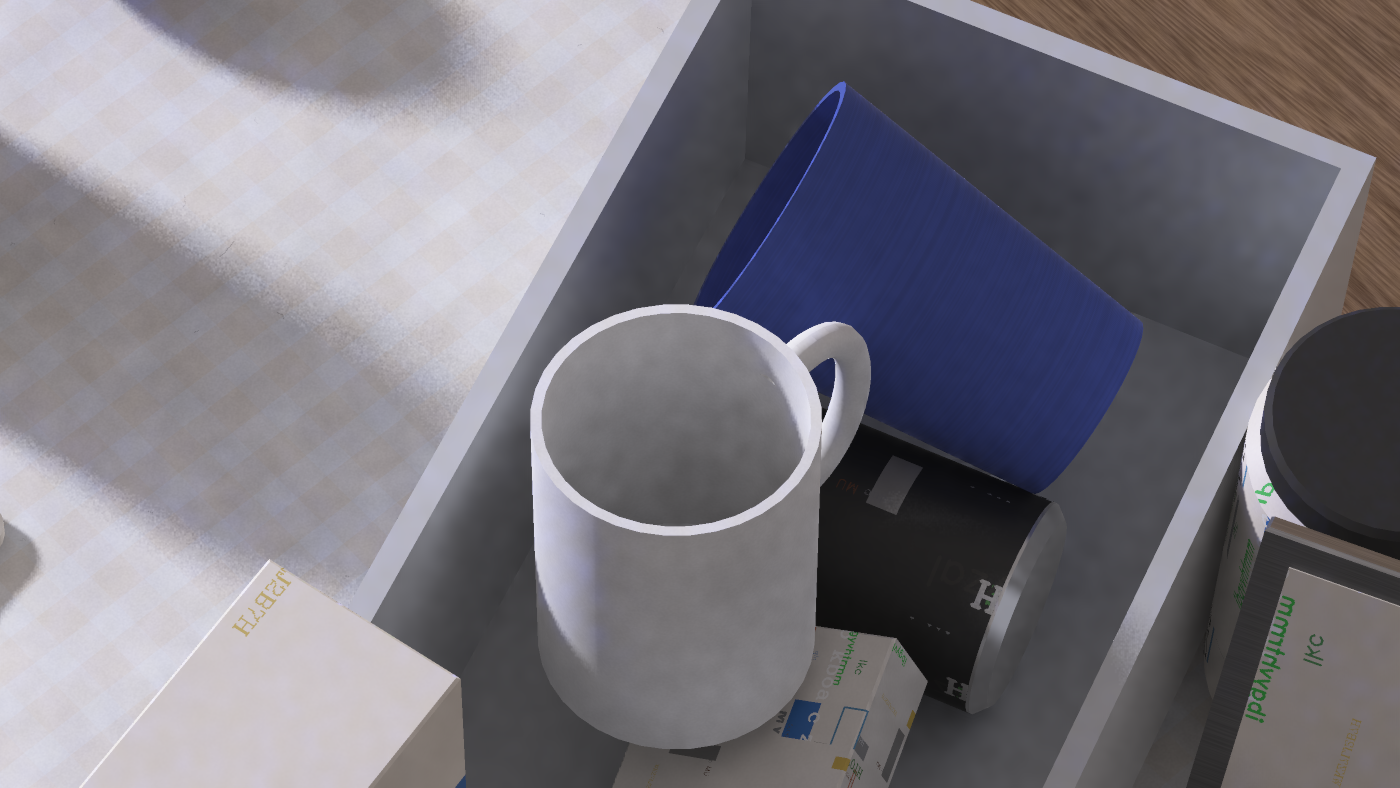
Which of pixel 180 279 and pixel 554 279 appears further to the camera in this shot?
pixel 180 279

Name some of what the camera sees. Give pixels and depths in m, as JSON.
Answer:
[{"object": "mug", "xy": [684, 458], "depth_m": 1.539}]

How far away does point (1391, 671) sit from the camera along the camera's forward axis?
4.744 ft

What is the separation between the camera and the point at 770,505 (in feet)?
4.748

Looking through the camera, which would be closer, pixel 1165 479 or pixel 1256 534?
pixel 1256 534

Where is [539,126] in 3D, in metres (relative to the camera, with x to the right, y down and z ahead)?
(-0.050, -0.084, 1.707)

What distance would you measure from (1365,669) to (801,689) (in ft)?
0.565

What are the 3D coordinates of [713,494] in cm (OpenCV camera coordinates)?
(0.4, 2.9, 155.0)

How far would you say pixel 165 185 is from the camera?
169.4 cm

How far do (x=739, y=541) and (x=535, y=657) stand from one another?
174 mm

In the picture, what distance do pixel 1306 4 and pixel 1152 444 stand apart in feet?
4.130

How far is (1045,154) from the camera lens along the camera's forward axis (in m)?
1.622

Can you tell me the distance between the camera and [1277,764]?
1.470 meters

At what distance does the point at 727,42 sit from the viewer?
1616 millimetres

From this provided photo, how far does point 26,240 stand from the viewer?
1683 mm

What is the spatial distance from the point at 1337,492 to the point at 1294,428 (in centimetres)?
2.2

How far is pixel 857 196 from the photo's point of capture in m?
1.530

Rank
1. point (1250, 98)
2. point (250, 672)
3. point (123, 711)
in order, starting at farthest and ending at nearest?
point (1250, 98) → point (123, 711) → point (250, 672)
